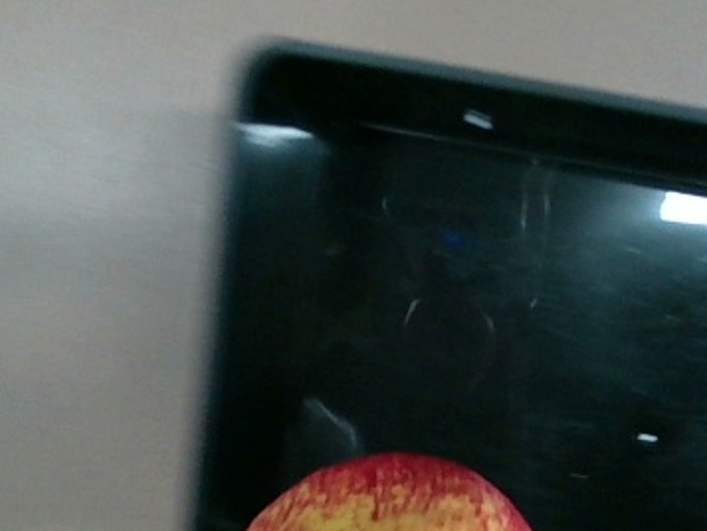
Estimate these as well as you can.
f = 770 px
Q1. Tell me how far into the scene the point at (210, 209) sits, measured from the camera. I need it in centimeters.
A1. 32.6

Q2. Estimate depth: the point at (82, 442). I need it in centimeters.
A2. 34.2

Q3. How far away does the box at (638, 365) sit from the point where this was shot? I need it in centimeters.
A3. 30.3

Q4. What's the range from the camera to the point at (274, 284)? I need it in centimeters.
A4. 29.4

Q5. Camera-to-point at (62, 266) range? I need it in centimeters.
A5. 33.7

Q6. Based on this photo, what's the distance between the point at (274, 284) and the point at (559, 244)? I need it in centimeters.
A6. 11.3

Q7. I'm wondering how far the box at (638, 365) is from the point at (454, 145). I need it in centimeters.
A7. 11.6

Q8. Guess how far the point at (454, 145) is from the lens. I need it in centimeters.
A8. 30.7

